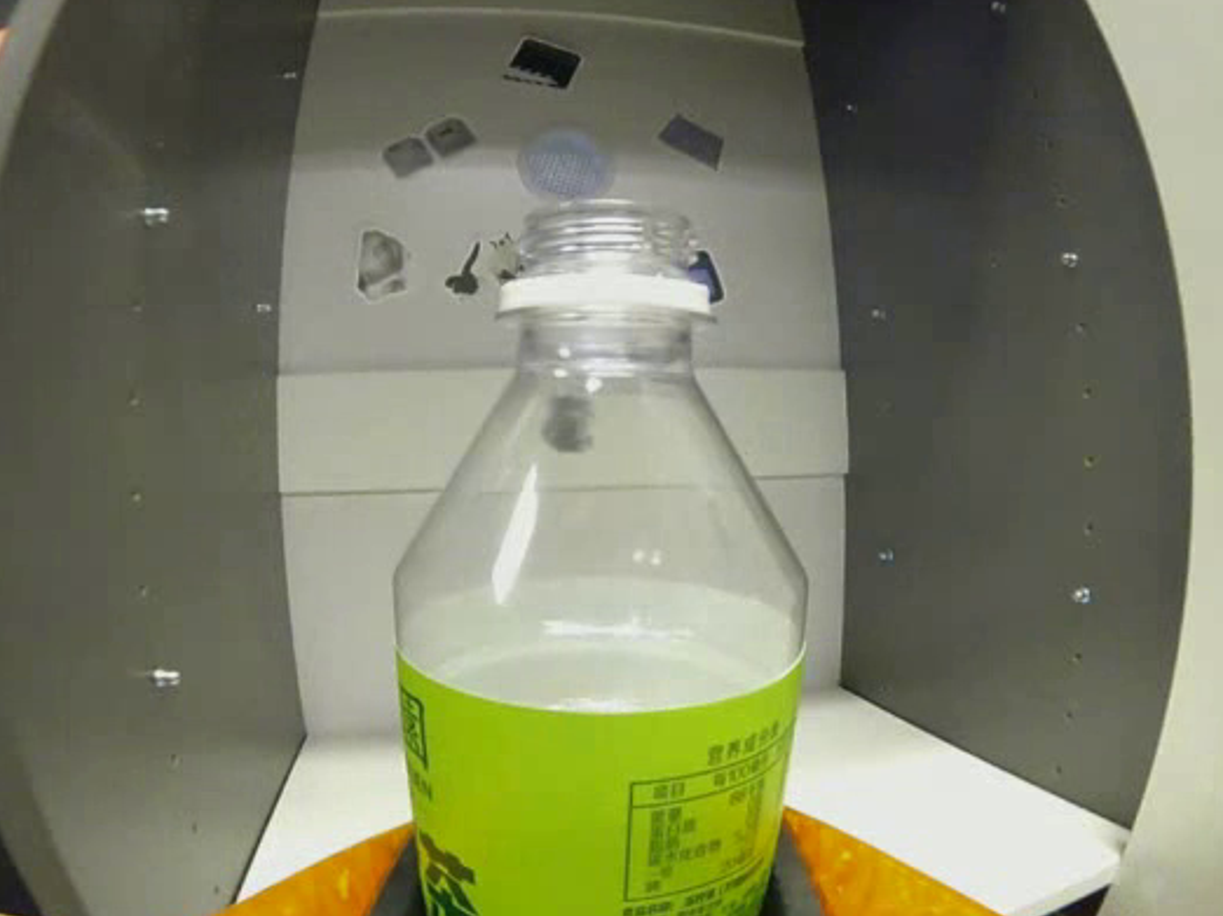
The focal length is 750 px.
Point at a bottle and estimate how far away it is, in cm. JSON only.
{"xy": [600, 575], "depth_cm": 9.6}
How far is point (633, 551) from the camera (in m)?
0.097
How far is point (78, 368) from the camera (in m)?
0.164
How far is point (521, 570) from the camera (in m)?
0.097
